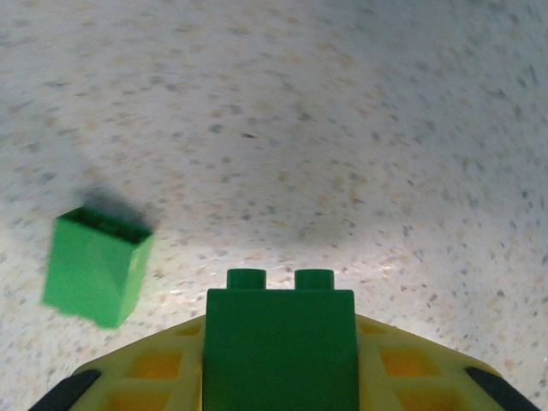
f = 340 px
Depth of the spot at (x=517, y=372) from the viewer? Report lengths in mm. 140 mm.
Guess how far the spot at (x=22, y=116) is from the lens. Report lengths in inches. 4.9 in.
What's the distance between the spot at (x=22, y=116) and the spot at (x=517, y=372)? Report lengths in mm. Roughly 223 mm.
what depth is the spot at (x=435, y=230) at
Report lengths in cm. Looks like 12.6 cm.
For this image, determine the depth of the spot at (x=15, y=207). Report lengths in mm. Approximately 135 mm.
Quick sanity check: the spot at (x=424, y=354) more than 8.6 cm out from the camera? no
